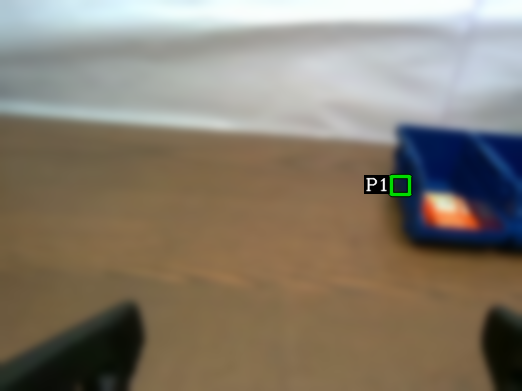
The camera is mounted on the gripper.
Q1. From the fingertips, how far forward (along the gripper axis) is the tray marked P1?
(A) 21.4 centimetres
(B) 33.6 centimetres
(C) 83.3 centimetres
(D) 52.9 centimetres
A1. (B)

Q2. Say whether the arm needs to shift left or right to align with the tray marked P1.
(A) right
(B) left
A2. (A)

